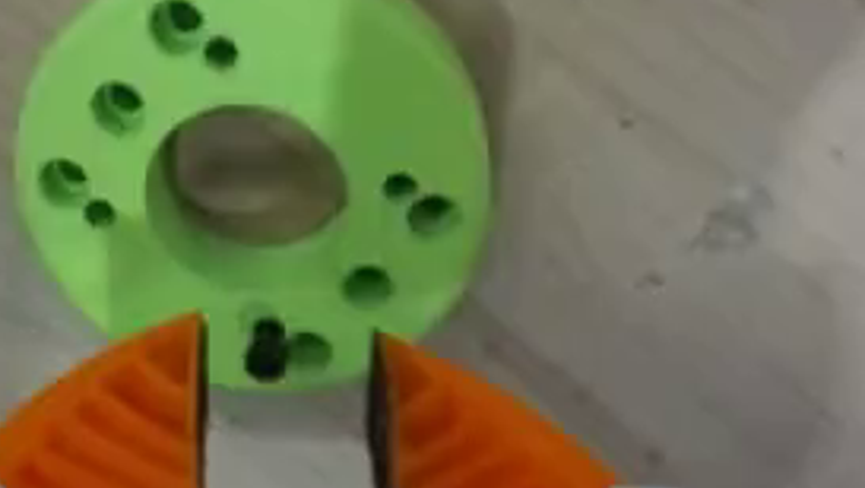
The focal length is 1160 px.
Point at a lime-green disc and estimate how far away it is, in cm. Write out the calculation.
Pixel: (248, 23)
Opposite edges: (42, 57), (475, 261)
Span in the image = √((475 − 42)² + (261 − 57)²) = 479 px
Actual span ≈ 8.6 cm
Distance = focal length × actual span / span in the image = 1160 × 8.6 / 479 = 20.8 cm
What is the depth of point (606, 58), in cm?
21.1
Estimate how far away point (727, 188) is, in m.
0.221
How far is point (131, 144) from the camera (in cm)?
20.9
